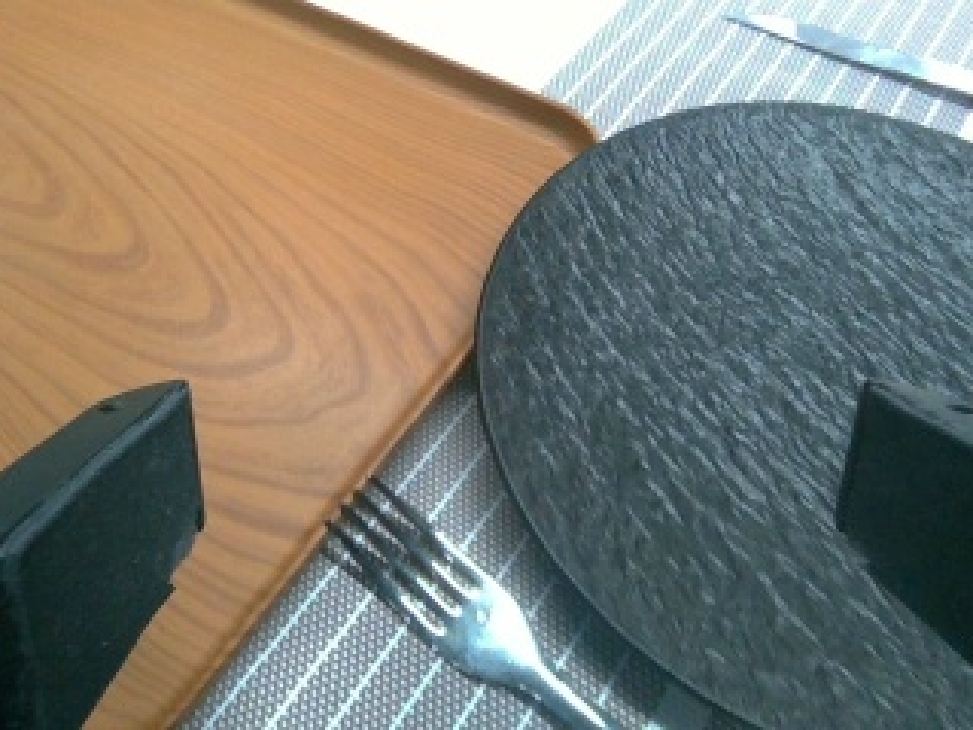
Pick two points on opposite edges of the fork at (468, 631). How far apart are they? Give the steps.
Actual span ≈ 2.3 cm
Opposite edges: (444, 659), (504, 591)
Apparent span = √((504 - 444)² + (659 - 591)²) = 91 px
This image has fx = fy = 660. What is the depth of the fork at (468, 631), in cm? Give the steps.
Distance = focal length × actual span / apparent span = 660 × 2.3 / 91 = 16.7 cm
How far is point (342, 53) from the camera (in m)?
0.297
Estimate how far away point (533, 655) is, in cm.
16.9
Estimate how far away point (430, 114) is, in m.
0.275
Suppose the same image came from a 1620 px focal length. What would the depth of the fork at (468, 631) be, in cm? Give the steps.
Distance = focal length × actual span / apparent span = 1620 × 2.3 / 91 = 40.9 cm
